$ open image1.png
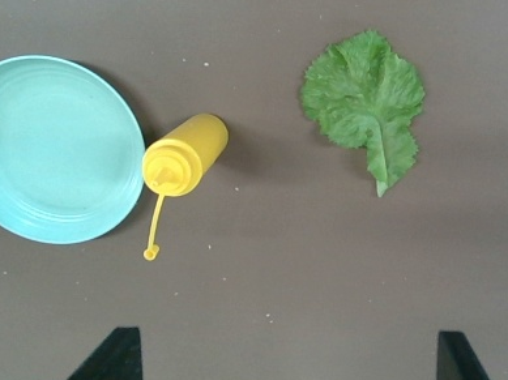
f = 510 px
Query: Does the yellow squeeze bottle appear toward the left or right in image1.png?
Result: left
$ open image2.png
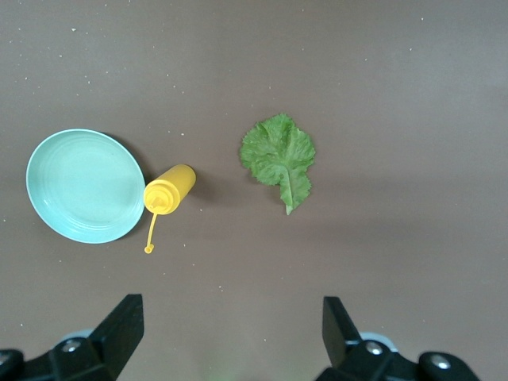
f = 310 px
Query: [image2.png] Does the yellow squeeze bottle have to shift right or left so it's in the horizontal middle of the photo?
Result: right
